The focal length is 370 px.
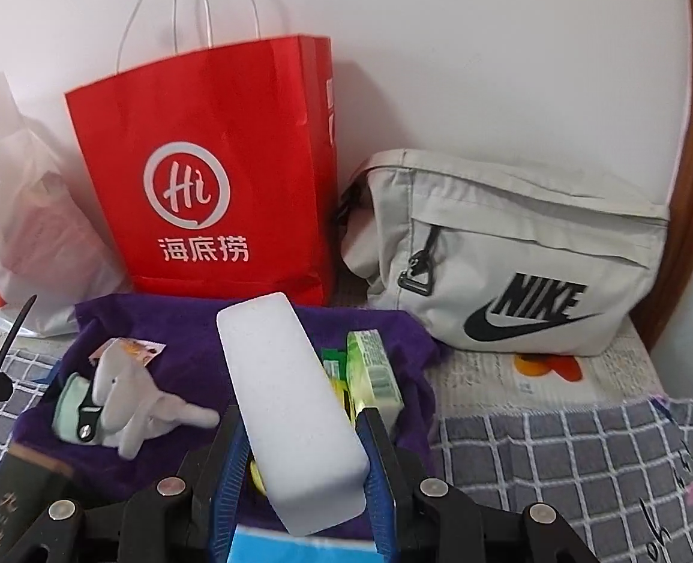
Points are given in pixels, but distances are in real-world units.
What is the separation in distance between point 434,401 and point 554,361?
0.530 ft

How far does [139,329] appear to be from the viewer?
0.355 meters

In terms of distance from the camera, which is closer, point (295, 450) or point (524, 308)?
point (295, 450)

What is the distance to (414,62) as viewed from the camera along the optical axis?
0.333m

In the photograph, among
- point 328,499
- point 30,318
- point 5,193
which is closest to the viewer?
point 328,499

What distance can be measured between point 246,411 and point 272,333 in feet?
0.099

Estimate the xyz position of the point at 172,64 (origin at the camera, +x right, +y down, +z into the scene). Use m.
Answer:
(-0.129, -0.177, 0.232)

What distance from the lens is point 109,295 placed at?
0.356 m

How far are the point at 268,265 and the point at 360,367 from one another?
0.451ft

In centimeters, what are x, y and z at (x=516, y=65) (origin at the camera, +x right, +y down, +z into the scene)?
(18.9, -23.7, 32.1)

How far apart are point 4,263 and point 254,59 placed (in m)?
0.305

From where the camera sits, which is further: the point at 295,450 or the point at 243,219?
the point at 243,219

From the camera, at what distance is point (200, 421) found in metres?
0.248

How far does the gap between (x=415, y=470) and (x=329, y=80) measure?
333 mm

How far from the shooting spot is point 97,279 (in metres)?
0.356

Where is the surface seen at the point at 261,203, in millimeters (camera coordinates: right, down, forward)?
(-70, -67, 302)

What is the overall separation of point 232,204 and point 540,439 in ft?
1.101

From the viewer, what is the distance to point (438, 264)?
1.040 ft

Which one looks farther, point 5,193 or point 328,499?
point 5,193

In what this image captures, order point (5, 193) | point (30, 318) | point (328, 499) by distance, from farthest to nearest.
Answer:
point (30, 318) > point (5, 193) > point (328, 499)

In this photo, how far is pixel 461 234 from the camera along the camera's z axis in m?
0.301

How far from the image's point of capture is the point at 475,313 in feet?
1.044

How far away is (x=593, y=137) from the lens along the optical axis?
13.85 inches
